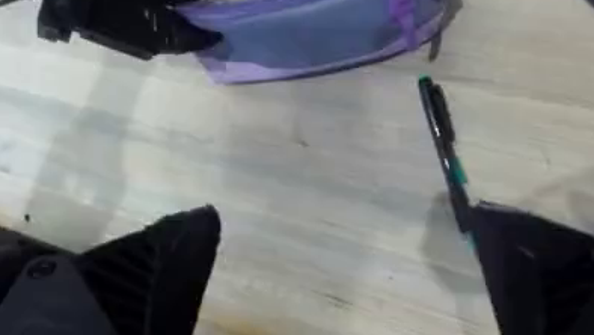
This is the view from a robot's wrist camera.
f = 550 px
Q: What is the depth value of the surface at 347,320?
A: About 46.8cm.
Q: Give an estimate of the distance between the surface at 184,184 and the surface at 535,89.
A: About 32.5cm.
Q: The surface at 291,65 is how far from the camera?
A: About 45.5cm.
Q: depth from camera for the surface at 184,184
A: About 53.7cm.
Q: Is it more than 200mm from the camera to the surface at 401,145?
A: Yes.
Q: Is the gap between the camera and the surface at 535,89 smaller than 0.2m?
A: No.
